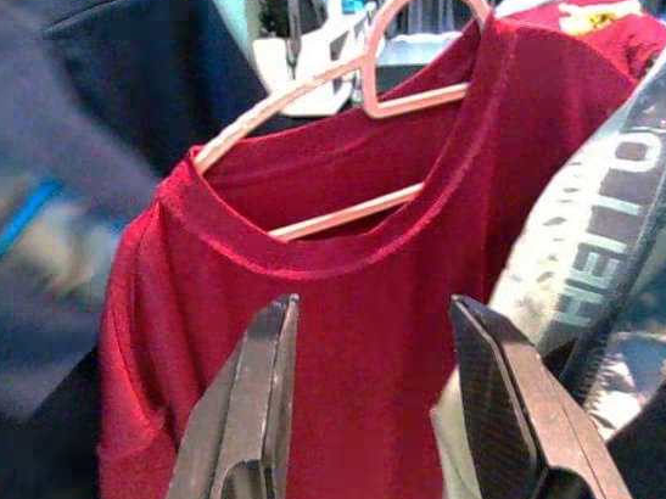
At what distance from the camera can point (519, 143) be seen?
23.8cm

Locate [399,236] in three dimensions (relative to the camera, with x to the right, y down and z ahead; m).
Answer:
(0.033, -0.007, 0.242)

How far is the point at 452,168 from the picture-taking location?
23.6 cm

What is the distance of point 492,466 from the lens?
0.273 feet

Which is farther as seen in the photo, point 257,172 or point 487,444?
point 257,172

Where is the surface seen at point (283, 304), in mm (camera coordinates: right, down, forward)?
(-10, 11, 102)

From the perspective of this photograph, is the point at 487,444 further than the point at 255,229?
No

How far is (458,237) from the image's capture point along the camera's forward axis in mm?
243

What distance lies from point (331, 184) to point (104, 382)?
15.0cm

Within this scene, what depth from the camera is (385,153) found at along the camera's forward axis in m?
0.241

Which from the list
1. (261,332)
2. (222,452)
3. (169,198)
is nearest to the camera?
(222,452)

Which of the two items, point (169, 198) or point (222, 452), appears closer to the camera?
point (222, 452)

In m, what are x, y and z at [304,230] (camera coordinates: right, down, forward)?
(-0.014, -0.010, 0.243)

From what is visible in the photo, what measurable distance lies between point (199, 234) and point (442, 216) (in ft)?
0.382

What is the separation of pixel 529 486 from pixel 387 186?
18.6cm

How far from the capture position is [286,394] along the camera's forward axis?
0.078 meters

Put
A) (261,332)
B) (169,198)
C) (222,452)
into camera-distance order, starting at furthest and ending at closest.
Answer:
(169,198), (261,332), (222,452)

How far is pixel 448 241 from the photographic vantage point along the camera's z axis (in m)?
0.244

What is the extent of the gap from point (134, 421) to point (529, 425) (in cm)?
22.0

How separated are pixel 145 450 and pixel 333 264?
0.134 metres

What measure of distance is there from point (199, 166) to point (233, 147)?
0.019m

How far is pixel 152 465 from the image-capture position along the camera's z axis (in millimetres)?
252

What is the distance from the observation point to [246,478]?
0.225 ft
